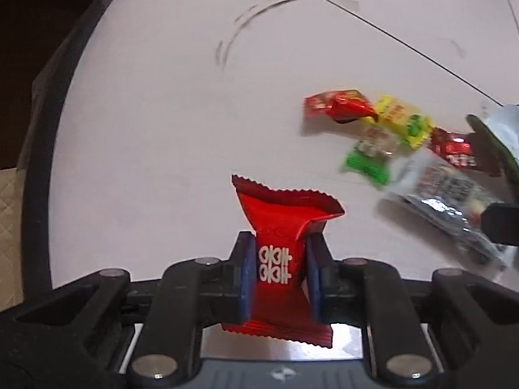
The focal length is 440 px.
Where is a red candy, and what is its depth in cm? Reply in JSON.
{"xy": [343, 108], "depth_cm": 28.4}
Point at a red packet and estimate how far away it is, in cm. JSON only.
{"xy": [282, 218], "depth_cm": 15.7}
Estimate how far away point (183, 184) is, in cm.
26.4
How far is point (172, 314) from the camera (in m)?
0.08
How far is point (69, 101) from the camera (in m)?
0.30
